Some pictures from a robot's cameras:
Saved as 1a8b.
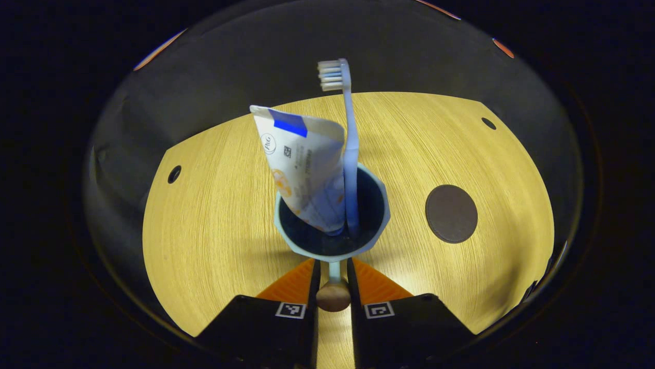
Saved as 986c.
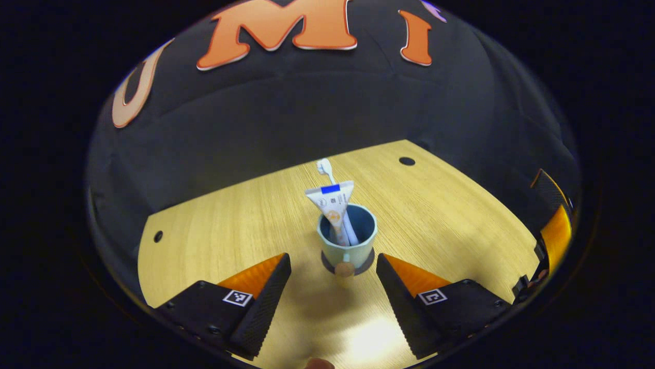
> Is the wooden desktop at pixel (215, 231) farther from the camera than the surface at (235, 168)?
nope
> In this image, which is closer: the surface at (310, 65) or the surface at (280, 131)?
surface at (310, 65)
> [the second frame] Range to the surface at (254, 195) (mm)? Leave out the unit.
403
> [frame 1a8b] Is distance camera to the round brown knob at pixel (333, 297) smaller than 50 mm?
nope
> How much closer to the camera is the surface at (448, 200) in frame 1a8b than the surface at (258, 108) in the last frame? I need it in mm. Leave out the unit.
96
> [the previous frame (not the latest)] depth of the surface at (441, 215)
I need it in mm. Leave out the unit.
207
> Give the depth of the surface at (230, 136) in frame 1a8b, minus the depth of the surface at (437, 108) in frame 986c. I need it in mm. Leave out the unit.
-76
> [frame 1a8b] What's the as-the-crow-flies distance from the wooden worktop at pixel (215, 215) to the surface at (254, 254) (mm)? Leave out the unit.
119
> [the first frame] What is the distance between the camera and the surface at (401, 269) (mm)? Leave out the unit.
181
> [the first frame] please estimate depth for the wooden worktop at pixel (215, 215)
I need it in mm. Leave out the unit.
252
